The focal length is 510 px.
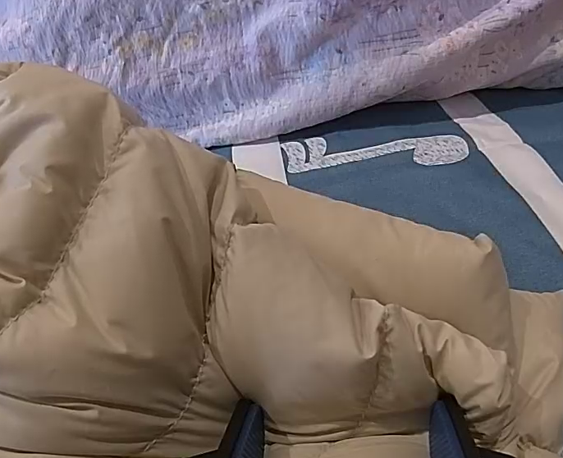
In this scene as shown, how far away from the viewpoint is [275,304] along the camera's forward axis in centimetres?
10.6

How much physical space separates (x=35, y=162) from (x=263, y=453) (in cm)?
8.4

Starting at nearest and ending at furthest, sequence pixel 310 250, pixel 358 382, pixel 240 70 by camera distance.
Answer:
pixel 358 382 → pixel 310 250 → pixel 240 70

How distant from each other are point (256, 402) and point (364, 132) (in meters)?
0.207

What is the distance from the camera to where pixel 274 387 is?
10.4 centimetres

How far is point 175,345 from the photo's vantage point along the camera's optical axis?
0.340 ft

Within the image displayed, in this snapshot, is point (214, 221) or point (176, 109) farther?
point (176, 109)

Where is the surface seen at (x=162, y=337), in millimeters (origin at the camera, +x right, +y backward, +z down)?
(-25, -102, 22)

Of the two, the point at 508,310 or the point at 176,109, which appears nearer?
the point at 508,310

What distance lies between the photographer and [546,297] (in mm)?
124

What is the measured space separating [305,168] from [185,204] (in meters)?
0.159

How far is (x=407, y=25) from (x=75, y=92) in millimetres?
208

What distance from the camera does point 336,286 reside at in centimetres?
10.9

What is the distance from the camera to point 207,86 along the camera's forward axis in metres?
0.289

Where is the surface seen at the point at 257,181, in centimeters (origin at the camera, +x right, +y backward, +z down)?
(-0.7, -13.5, -1.3)

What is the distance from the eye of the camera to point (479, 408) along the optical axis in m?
0.100

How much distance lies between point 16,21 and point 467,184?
292mm

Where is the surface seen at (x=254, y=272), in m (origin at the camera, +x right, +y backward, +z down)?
(-0.006, -0.109, 0.009)

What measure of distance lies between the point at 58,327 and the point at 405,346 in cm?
7.3

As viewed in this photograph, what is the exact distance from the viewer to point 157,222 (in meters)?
0.107

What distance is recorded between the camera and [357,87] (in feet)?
0.909

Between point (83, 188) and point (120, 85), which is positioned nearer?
point (83, 188)

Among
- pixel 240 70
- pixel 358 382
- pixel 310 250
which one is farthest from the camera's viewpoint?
pixel 240 70
